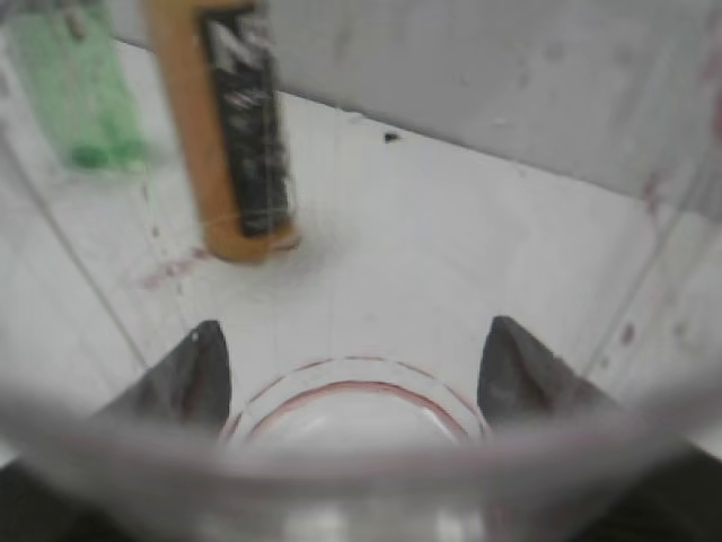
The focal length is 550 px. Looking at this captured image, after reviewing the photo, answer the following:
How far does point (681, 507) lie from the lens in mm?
59

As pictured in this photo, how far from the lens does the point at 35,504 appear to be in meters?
0.061

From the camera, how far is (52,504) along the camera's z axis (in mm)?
61

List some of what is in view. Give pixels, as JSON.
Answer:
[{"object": "cup", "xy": [355, 411]}]
